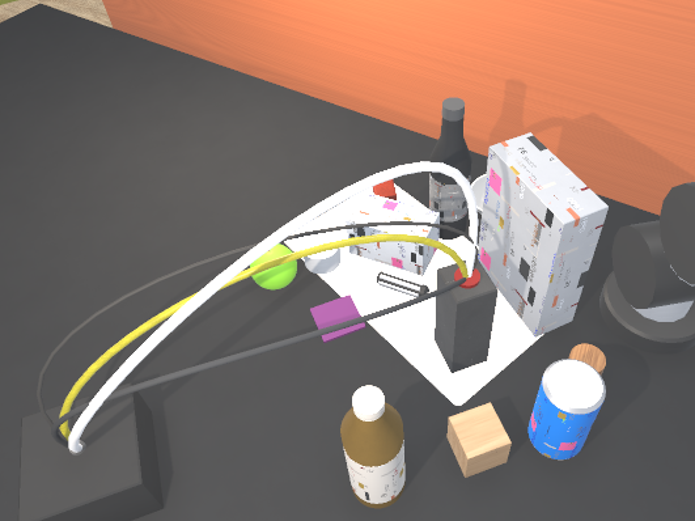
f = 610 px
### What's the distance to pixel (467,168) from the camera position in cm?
84.8

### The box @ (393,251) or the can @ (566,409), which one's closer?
can

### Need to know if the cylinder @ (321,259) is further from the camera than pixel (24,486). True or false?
true

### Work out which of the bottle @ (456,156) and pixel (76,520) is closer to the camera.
pixel (76,520)

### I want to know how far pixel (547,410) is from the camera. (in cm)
63.7

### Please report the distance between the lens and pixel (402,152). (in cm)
109.7

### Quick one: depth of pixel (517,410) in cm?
74.5

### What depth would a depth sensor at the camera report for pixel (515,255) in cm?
78.3

